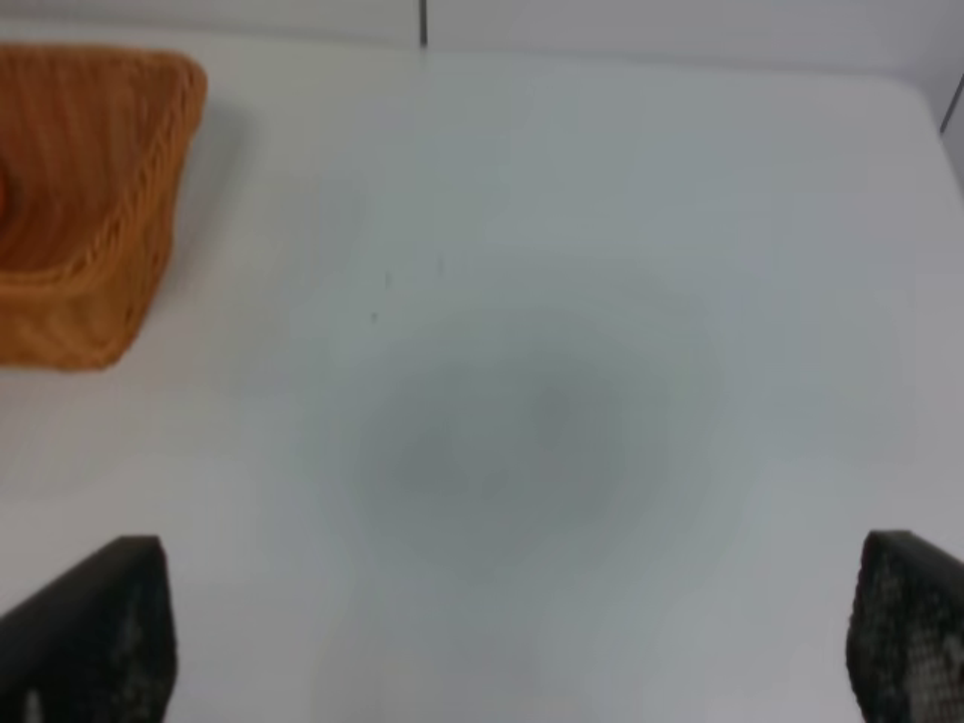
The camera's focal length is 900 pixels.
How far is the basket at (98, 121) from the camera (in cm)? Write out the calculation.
Actual size ≈ 17.6 cm
Edge pixels: (103, 48), (103, 366)
Size in the image = 366 - 48 = 318 px
Depth = focal length · actual size / size in the image = 900 · 17.6 / 318 = 49.8 cm
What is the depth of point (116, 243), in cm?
42.2
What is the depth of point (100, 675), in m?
0.10
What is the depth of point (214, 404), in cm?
47.3
